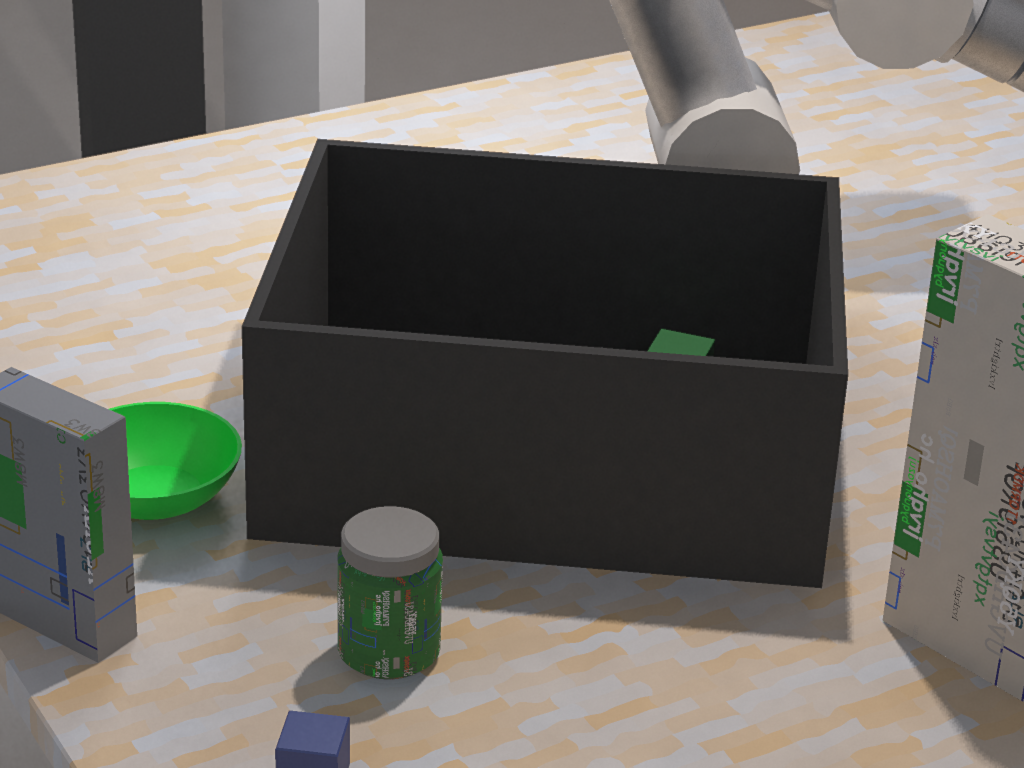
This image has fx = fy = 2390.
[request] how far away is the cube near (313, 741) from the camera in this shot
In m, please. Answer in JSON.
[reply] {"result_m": 1.4}
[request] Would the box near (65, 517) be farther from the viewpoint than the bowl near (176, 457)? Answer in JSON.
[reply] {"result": false}
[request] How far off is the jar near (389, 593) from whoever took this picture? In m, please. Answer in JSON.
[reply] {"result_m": 1.5}
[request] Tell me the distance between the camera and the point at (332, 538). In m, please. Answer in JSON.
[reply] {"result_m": 1.7}
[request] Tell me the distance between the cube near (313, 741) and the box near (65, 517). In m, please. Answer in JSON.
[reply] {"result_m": 0.2}
